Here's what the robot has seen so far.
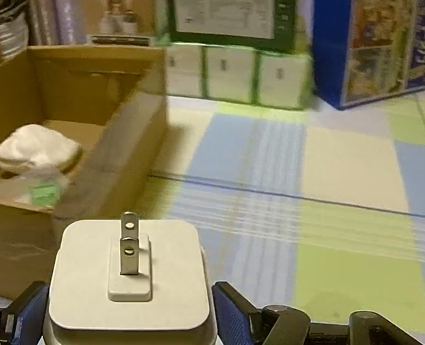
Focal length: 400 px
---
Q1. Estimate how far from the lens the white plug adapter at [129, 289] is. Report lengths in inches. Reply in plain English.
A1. In camera coordinates, the white plug adapter at [129, 289] has a depth of 4.6in.

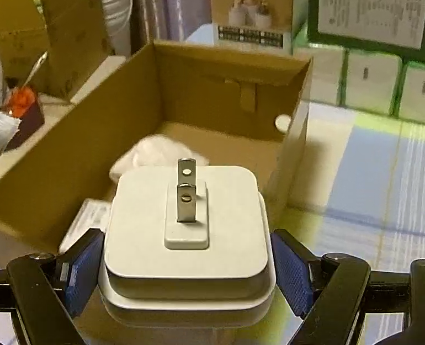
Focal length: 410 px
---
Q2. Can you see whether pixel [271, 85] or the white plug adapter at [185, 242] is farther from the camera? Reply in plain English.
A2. Between the white plug adapter at [185, 242] and pixel [271, 85], the one that lies farther from the camera is pixel [271, 85].

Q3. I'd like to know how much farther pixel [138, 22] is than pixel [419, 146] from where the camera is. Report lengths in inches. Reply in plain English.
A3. Pixel [138, 22] sits deeper in the scene than pixel [419, 146], by 47.9in.

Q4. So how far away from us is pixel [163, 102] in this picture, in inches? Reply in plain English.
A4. The camera sees pixel [163, 102] at a depth of 22.8in.

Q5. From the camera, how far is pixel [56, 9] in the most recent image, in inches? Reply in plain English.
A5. The z-distance from the camera to pixel [56, 9] in the most recent image is 45.3in.

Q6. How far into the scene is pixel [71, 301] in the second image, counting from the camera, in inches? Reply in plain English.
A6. Pixel [71, 301] in the second image lies at roughly 3.8in from the camera.

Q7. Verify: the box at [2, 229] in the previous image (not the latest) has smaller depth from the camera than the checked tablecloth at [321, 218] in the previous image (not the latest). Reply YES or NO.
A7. YES

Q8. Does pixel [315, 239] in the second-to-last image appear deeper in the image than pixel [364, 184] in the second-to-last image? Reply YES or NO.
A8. NO

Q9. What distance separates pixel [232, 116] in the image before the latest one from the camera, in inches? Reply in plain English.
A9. Relative to the camera, pixel [232, 116] in the image before the latest one sits at a depth of 25.2in.

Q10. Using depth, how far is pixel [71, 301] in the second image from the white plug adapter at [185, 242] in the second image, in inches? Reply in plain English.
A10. The 3D distance between pixel [71, 301] in the second image and the white plug adapter at [185, 242] in the second image comes to 1.6in.

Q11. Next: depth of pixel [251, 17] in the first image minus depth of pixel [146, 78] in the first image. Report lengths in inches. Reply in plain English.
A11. With pixel [146, 78] in the first image set to zero depth, pixel [251, 17] in the first image sits at 6.0in.

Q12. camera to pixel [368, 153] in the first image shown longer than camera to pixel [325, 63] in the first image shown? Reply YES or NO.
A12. NO

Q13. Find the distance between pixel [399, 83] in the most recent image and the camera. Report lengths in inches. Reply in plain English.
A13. The range from the camera to pixel [399, 83] in the most recent image is 21.5in.

